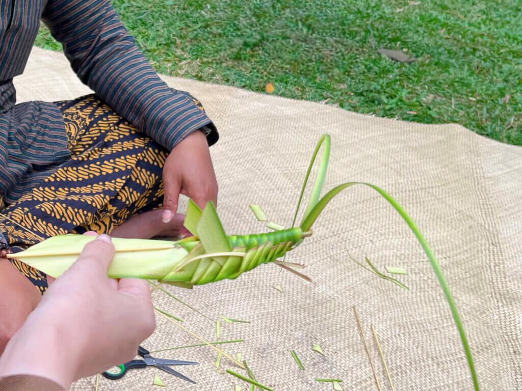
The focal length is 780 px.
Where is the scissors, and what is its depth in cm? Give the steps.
Location: (149, 363)
Edge pixels: (103, 373), (199, 363)
Size in pixels = sqrt((199 - 103)^2 + (373 - 363)^2) = 97 px
Real size: about 14.5 cm
Depth = focal length * real size / size in pixels = 780 * 14.5 / 97 = 116.6 cm
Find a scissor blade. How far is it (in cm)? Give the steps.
Location: (175, 362)
Edge pixels: (155, 361), (198, 364)
Size in pixels = sqrt((198 - 155)^2 + (364 - 361)^2) = 43 px
Real size: about 6.5 cm
Depth = focal length * real size / size in pixels = 780 * 6.5 / 43 = 117.9 cm
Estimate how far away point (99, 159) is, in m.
1.327
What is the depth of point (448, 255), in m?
1.481
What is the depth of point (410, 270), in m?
1.428
